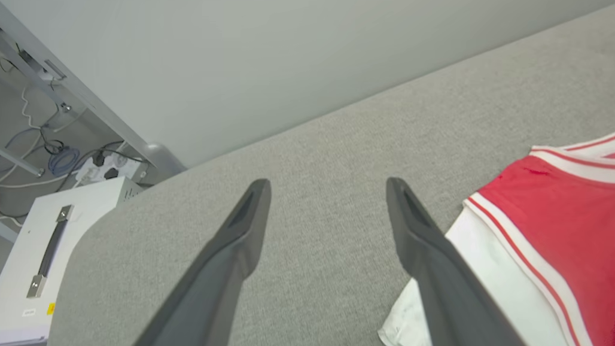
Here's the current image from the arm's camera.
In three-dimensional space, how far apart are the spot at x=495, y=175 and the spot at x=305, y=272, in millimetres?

188 mm

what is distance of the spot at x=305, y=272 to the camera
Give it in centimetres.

24.7 cm

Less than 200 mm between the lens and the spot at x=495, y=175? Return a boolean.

false

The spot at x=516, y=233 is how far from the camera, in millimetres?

217 mm

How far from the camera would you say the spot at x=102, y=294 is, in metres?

0.298 m

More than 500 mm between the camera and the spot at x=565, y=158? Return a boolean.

false

